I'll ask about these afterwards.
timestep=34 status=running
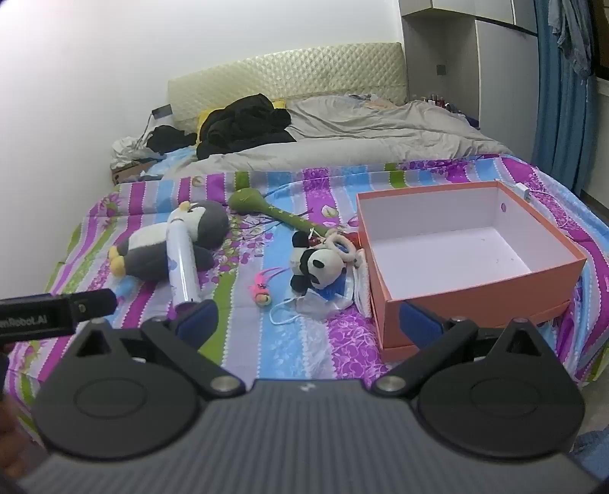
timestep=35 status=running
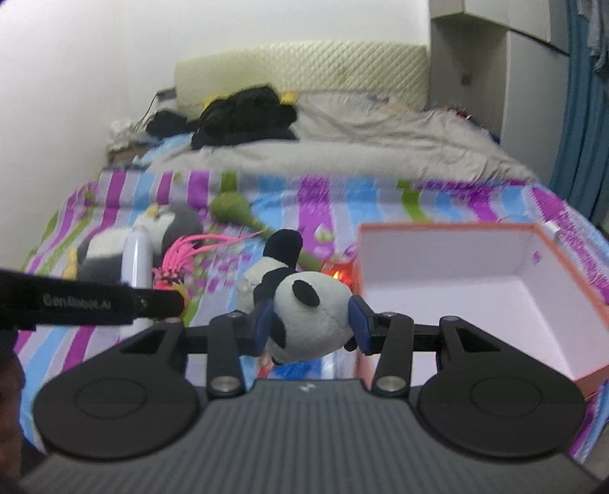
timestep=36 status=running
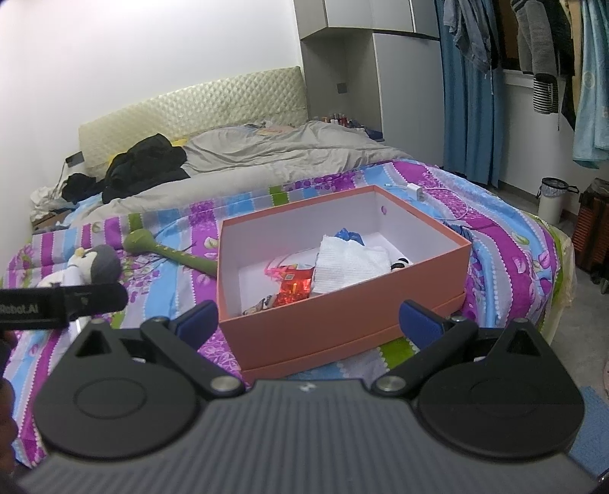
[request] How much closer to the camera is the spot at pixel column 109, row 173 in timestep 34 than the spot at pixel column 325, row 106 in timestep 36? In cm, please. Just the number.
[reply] 55
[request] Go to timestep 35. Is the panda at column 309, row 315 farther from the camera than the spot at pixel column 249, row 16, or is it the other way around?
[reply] spot at pixel column 249, row 16
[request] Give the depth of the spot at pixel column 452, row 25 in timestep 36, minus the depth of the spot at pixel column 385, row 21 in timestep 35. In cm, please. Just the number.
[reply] -55
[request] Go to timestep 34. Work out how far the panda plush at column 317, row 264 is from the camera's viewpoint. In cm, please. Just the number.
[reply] 43
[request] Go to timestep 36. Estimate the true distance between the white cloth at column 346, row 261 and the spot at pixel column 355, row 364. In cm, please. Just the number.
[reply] 15
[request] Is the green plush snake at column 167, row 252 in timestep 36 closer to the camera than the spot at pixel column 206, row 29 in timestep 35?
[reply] Yes.
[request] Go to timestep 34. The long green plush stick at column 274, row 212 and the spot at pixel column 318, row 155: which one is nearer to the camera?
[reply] long green plush stick at column 274, row 212
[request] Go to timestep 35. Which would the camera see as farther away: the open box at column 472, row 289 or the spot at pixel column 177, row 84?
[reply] spot at pixel column 177, row 84
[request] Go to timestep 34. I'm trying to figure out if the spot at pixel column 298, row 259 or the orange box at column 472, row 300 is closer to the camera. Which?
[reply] orange box at column 472, row 300
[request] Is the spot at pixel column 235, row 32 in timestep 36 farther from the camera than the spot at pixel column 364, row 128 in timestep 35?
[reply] Yes.
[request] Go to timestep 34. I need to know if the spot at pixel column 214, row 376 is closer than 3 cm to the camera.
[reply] No.
